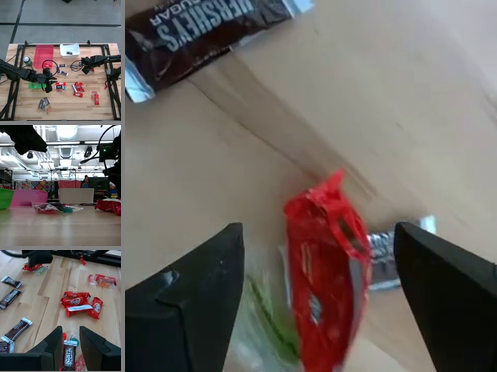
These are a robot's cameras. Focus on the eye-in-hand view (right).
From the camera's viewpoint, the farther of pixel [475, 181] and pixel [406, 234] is pixel [475, 181].
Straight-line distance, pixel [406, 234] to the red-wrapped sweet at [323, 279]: 4.5 cm.
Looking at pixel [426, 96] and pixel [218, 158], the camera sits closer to pixel [218, 158].
